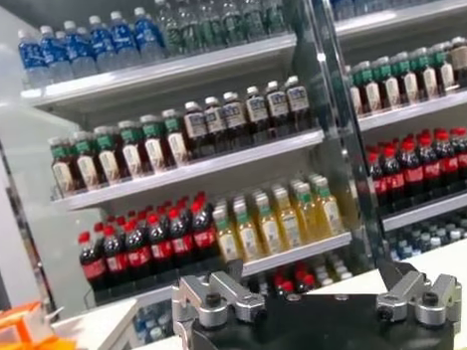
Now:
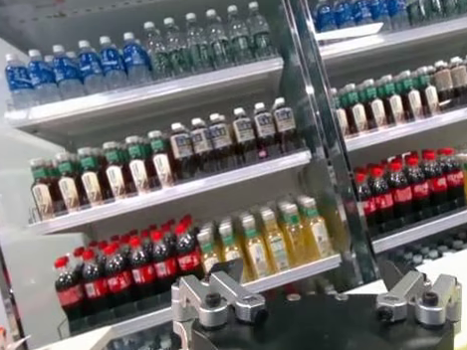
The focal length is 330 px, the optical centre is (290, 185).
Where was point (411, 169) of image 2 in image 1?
[423, 149]
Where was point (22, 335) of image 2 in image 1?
[53, 303]
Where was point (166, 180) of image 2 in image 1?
[181, 159]
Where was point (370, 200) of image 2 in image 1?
[382, 180]
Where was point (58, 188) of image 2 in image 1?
[77, 166]
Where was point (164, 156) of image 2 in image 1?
[179, 135]
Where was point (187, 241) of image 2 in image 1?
[203, 218]
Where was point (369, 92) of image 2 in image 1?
[384, 70]
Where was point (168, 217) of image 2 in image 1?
[183, 193]
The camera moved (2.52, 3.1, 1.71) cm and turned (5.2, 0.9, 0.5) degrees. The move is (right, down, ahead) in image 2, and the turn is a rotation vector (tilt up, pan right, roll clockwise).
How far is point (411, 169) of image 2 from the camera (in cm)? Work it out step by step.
Same point in image 1: (423, 149)
Lens distortion: small
Without the rotation = (423, 149) rotated by (-5.2, -0.9, -0.5) degrees = (416, 178)
Disparity in y = 178 - 169 = 9 px, too small to triangulate
Depth by eye ≈ 117.5 cm
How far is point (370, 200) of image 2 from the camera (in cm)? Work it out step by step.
Same point in image 1: (382, 180)
Lens distortion: small
Without the rotation = (382, 180) rotated by (-5.2, -0.9, -0.5) degrees = (377, 209)
Disparity in y = 209 - 200 = 9 px, too small to triangulate
Depth by eye ≈ 113.0 cm
